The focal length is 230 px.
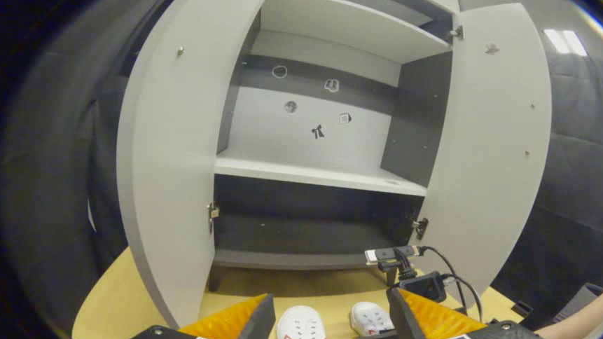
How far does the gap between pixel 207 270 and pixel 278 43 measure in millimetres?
643

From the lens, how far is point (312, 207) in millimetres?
668

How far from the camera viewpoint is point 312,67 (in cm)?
57.0

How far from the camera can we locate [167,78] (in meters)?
0.132

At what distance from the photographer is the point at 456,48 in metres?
0.385

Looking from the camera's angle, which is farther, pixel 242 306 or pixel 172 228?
pixel 172 228

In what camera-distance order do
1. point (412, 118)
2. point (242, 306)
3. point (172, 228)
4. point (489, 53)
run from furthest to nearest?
point (412, 118) → point (489, 53) → point (172, 228) → point (242, 306)

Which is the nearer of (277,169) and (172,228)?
(172,228)

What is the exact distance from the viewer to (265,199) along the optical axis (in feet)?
2.099

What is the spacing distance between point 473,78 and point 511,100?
12.3cm

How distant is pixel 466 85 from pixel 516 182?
27.1cm

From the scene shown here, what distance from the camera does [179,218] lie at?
0.704ft

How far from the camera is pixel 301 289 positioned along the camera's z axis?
46.9 centimetres

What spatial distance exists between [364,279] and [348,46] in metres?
0.772

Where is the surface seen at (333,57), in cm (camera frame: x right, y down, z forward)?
(7.9, -37.6, 57.6)

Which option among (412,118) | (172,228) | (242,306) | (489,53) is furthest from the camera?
(412,118)

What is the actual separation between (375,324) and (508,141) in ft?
1.519

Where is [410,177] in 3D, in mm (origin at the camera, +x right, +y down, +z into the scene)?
(280, 21, 531)

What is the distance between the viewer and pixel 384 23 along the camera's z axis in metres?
0.406

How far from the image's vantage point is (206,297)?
39.1 cm

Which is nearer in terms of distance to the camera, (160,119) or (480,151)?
(160,119)

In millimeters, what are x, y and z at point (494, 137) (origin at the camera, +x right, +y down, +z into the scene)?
(351, -78, 296)

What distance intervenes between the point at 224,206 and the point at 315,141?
1.110 feet
